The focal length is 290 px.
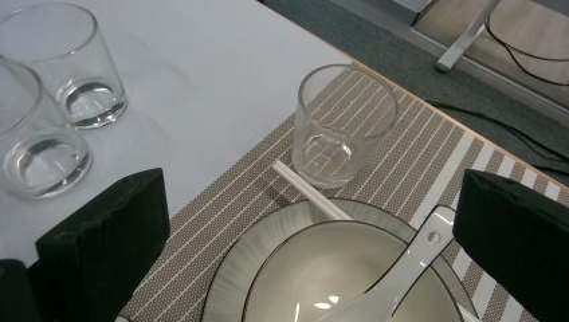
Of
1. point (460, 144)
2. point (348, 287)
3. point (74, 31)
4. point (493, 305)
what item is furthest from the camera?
point (460, 144)

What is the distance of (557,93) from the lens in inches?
53.79

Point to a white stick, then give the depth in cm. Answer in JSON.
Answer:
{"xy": [309, 188], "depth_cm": 22.1}

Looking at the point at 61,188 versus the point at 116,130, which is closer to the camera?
the point at 61,188

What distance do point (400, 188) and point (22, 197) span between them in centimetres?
32.4

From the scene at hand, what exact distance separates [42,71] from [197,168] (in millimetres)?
131

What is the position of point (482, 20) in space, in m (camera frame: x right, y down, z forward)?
(0.978, -0.689, 1.425)

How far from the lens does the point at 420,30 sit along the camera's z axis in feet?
4.95

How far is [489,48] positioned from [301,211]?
177.4cm

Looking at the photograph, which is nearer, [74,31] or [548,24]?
[74,31]

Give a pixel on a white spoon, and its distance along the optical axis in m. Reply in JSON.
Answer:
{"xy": [395, 285], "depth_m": 0.164}

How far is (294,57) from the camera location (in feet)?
1.16

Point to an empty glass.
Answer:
[345, 124]

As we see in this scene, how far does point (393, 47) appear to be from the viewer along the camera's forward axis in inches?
56.61

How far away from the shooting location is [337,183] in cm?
25.7

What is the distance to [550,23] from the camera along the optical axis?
1690 mm

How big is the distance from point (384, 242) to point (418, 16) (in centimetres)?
171.3

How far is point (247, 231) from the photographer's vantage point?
0.20 metres

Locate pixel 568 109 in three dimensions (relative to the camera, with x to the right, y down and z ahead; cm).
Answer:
(128.2, -23.1, 130.9)

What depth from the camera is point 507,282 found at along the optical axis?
2.82 inches
